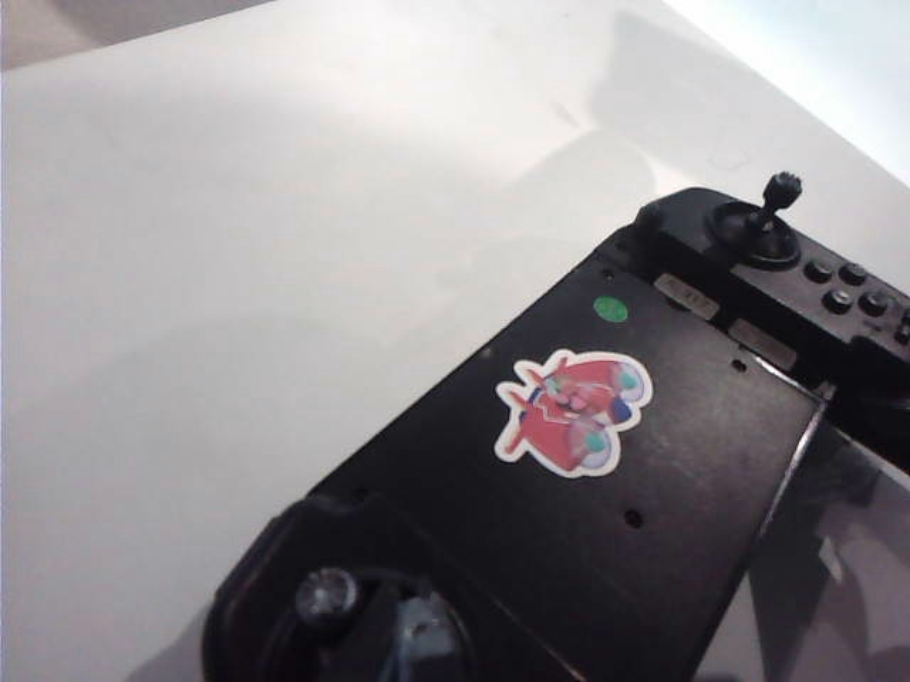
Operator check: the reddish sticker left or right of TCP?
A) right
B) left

A

